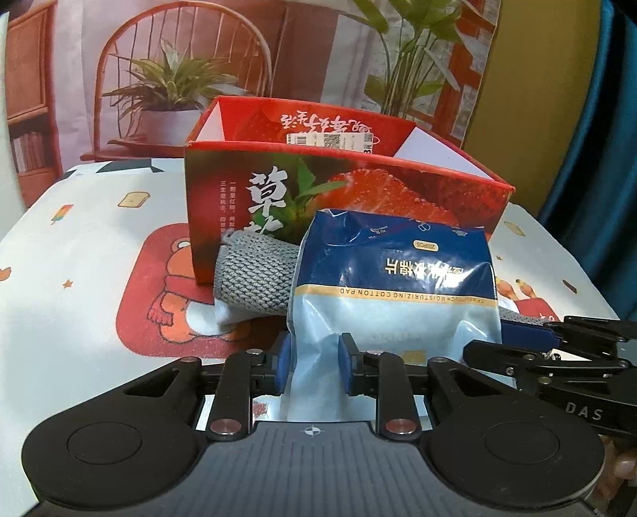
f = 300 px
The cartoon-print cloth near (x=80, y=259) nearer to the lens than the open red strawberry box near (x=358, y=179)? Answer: No
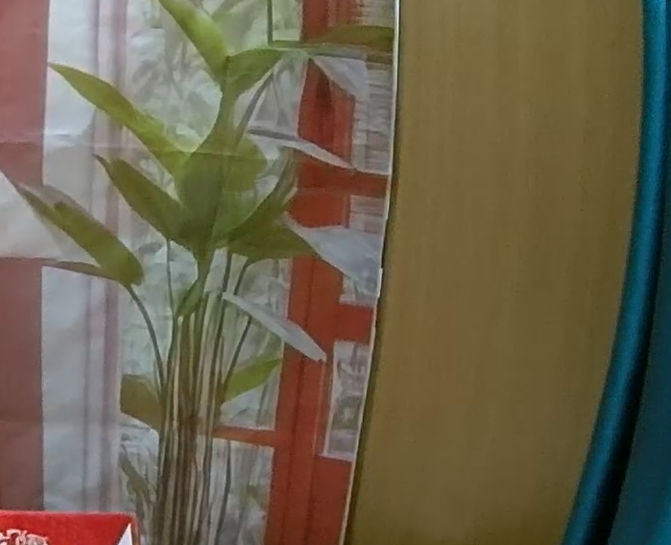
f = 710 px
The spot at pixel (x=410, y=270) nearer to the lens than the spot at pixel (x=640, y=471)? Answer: No
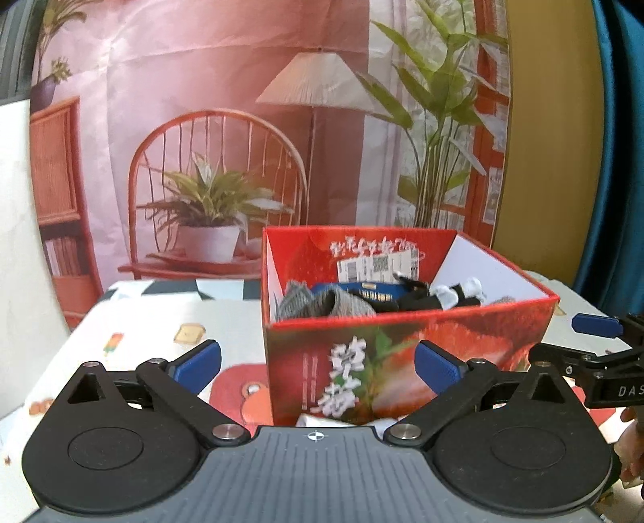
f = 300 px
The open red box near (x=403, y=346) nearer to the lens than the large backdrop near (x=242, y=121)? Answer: Yes
